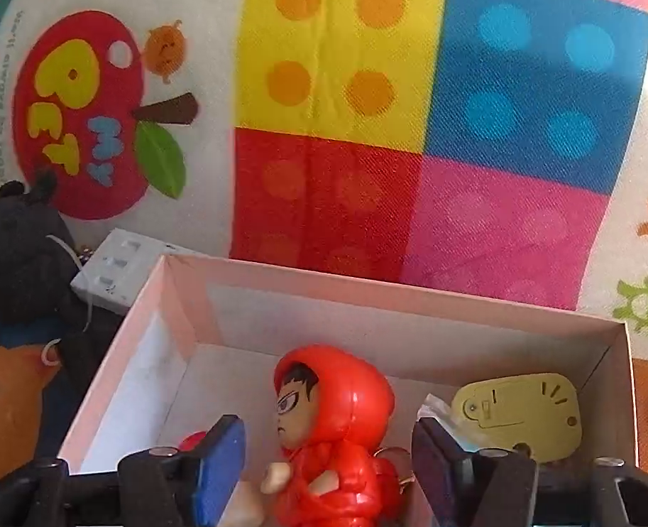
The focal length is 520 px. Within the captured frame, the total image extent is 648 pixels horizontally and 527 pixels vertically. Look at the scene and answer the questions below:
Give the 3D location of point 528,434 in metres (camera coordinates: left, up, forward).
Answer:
(-0.081, -0.066, 0.190)

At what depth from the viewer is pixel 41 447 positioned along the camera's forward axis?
23.0 centimetres

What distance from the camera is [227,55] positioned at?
25.6 cm

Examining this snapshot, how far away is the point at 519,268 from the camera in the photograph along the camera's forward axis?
270 millimetres

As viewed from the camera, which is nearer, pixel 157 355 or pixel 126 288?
pixel 157 355

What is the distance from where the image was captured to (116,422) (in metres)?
0.193

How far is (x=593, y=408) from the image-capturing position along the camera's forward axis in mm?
188

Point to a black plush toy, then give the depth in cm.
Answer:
(15, 256), 24.5 cm

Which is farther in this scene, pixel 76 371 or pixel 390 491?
pixel 76 371

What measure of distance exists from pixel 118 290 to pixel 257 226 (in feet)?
0.278

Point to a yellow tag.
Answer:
[519, 413]

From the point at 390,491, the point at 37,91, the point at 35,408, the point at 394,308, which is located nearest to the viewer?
the point at 390,491

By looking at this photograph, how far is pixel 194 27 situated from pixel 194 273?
0.443ft

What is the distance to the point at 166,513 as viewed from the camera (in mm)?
70

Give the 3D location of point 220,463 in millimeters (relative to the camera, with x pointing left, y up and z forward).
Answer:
(22, -42, 104)

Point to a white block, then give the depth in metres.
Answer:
(118, 270), 0.279 metres

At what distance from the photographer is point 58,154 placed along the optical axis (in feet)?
0.993

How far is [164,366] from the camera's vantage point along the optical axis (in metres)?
0.231

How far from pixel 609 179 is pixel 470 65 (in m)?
0.089

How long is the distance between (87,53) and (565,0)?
261mm
